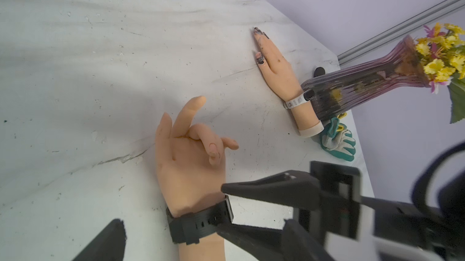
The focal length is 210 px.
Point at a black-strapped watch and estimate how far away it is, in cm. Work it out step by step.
Pixel: (193, 226)
Edges: (169, 228), (232, 215)
Apparent span = sqrt((232 - 169)^2 + (228 - 215)^2) = 64 px
Actual span ≈ 6.5 cm
Distance from the camera = focal length * actual span / apparent span = 210 * 6.5 / 64 = 21.3 cm
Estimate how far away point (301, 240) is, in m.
0.079
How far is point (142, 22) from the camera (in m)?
0.308
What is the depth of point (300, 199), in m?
0.157
